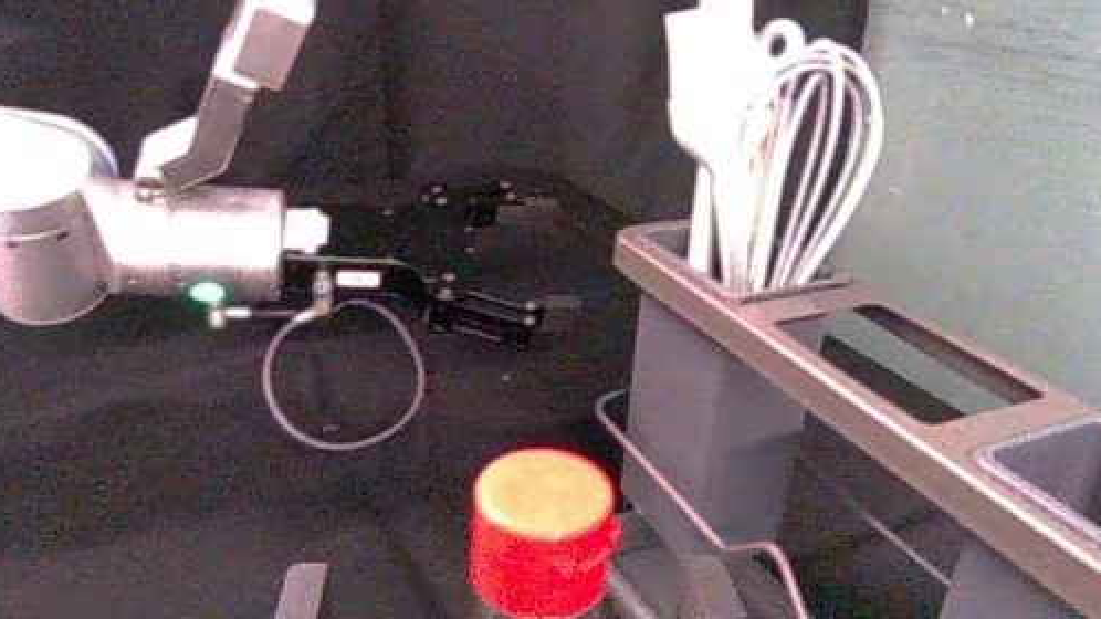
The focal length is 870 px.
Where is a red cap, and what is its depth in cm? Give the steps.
Location: (542, 502)
Edges: (472, 536), (617, 536)
Size in the image = 617 - 472 = 145 px
Real size ~ 3.0 cm
Depth = focal length * real size / size in the image = 870 * 3.0 / 145 = 18.0 cm
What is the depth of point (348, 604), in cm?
37.8
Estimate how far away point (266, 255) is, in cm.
42.1
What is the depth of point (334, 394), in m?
0.530
